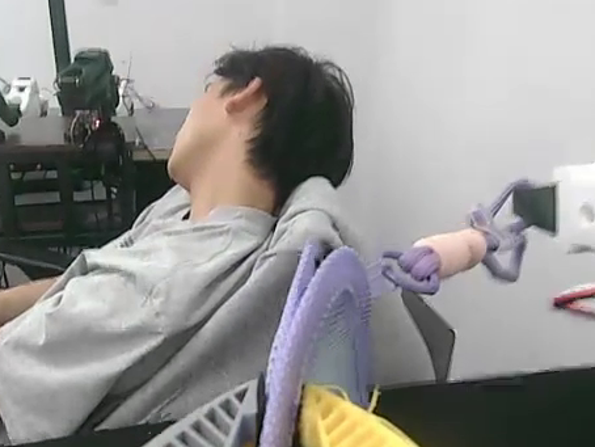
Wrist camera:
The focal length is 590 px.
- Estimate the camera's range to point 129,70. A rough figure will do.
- ~2.06 m
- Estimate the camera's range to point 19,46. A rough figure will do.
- ~2.06 m
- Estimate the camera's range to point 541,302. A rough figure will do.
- ~1.10 m
